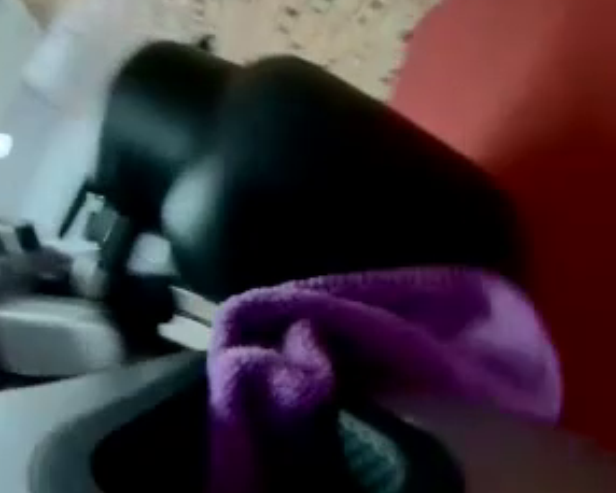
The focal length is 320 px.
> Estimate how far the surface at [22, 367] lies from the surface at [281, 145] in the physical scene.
roughly 15.5 cm
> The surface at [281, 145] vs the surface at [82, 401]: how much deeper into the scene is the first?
roughly 4.4 cm
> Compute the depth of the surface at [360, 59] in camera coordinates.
roughly 89.7 cm
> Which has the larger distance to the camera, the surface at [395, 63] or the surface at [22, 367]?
the surface at [395, 63]
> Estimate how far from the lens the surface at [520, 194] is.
roughly 18.4 cm
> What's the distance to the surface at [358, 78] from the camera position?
roughly 100.3 cm
